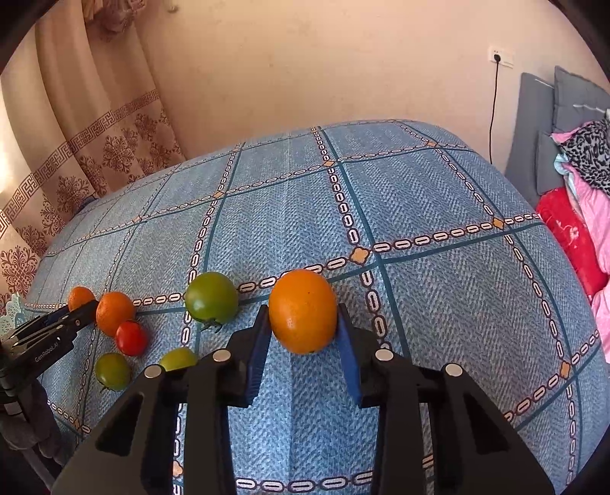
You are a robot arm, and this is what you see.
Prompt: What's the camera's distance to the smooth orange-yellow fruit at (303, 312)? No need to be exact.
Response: 10 cm

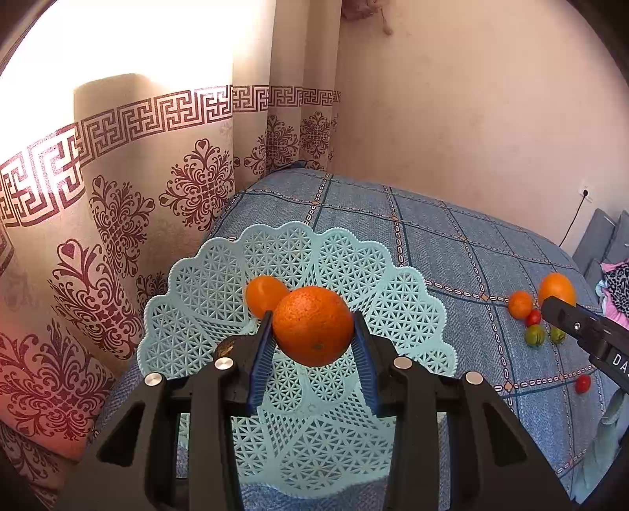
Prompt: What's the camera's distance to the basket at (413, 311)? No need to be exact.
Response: 18 cm

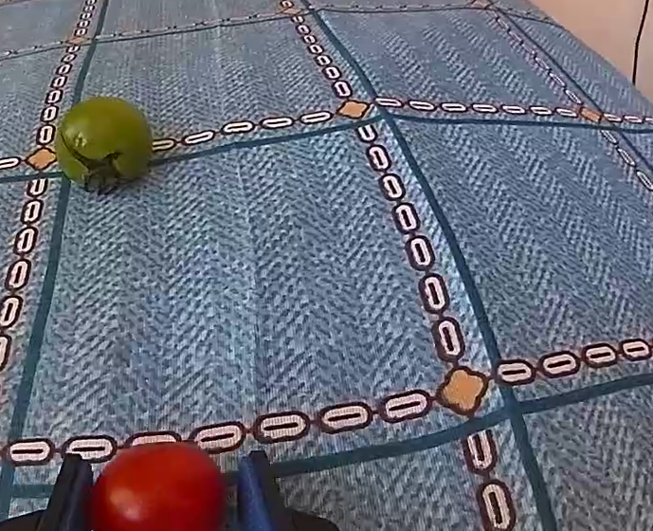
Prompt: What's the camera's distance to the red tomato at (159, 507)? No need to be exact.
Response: 10 cm

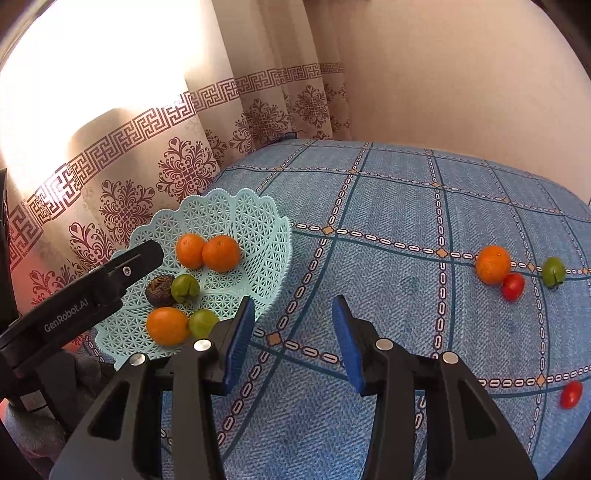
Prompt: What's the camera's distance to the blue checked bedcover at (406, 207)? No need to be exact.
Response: 25 cm

